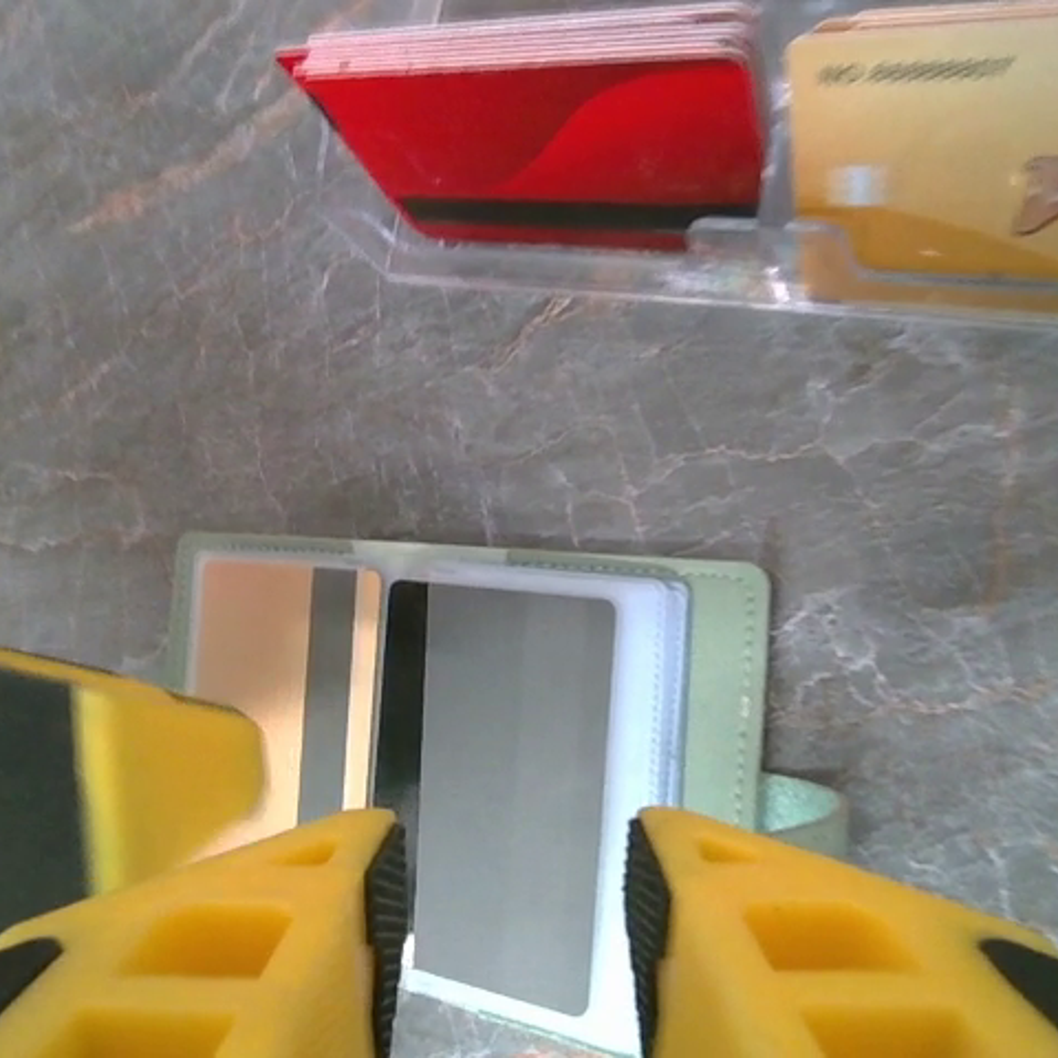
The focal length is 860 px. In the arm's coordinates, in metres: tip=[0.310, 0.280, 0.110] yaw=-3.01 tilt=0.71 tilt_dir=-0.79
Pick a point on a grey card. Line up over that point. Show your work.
Grey card: pixel (516, 660)
Spot straight below the gripper: (716, 734)
Gap right in the picture: about -0.043 m
Gap up in the picture: about 0.014 m
Picture right, in the arm's axes = (cos(yaw), sin(yaw)) = (cos(-3.01), sin(-3.01)) = (-0.991, -0.131)
Picture up, in the arm's axes = (-sin(yaw), cos(yaw)) = (0.131, -0.991)
Move = gap right * picture right + gap up * picture up = -0.043 * (-0.991, -0.131) + 0.014 * (0.131, -0.991) = (0.044, -0.008) m
Target = tip + move = (0.310, 0.280) + (0.044, -0.008) = (0.354, 0.272) m
Distance to move = sqrt(0.044^2 + (-0.008)^2) = 0.045 m
Already lined up (within 0.02 m)? 0.045 >= 0.02, so no
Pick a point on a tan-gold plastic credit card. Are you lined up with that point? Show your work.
Tan-gold plastic credit card: pixel (981, 148)
Spot straight below the gripper: (716, 734)
Gap right in the picture: about 0.051 m
Gap up in the picture: about 0.093 m
Picture right, in the arm's axes = (cos(yaw), sin(yaw)) = (cos(-3.01), sin(-3.01)) = (-0.991, -0.131)
Picture up, in the arm's axes = (-sin(yaw), cos(yaw)) = (0.131, -0.991)
Move = gap right * picture right + gap up * picture up = 0.051 * (-0.991, -0.131) + 0.093 * (0.131, -0.991) = (-0.038, -0.099) m
Target = tip + move = (0.310, 0.280) + (-0.038, -0.099) = (0.272, 0.181) m
Distance to move = sqrt((-0.038)^2 + (-0.099)^2) = 0.106 m
Lined up (within 0.02 m)? 0.106 >= 0.02, so no
